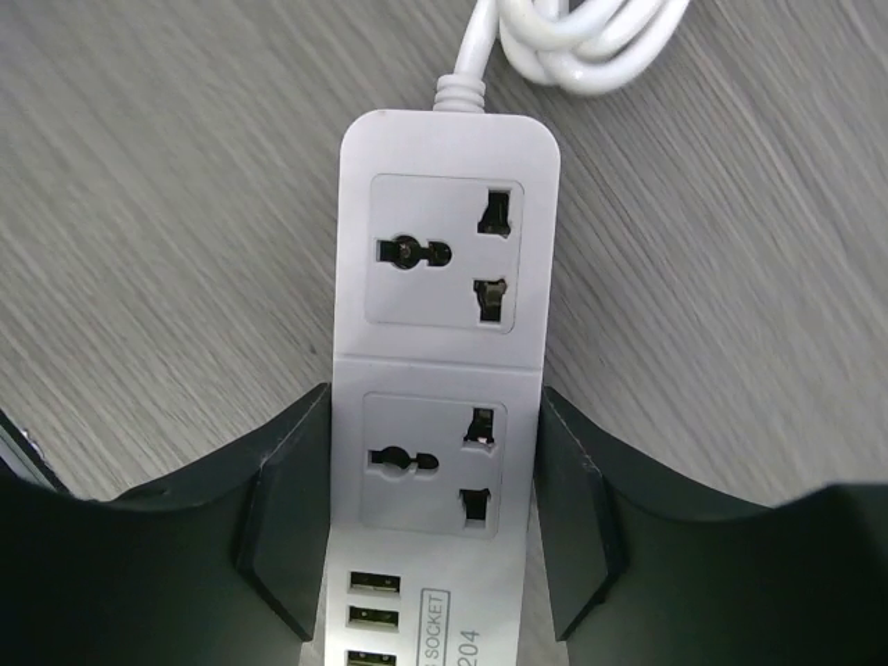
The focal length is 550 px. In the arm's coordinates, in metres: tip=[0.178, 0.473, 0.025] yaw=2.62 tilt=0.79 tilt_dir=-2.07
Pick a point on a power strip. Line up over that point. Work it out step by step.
Power strip: at (444, 264)
Where the gripper would land: (435, 398)
Error right in the image ≈ 0.004 m
Error up in the image ≈ 0.036 m
Image right, in the arm's axes = (cos(yaw), sin(yaw)) = (cos(2.62), sin(2.62)) = (-0.867, 0.498)
Image up, in the arm's axes = (-sin(yaw), cos(yaw)) = (-0.498, -0.867)
Move = error right * image right + error up * image up = 0.004 * (-0.867, 0.498) + 0.036 * (-0.498, -0.867) = (-0.021, -0.029) m
New position = tip + move = (0.178, 0.473) + (-0.021, -0.029) = (0.157, 0.444) m
Distance to move = sqrt((-0.021)^2 + (-0.029)^2) = 0.036 m
Lined up to begin with (within 0.02 m)? 0.036 >= 0.02, so no
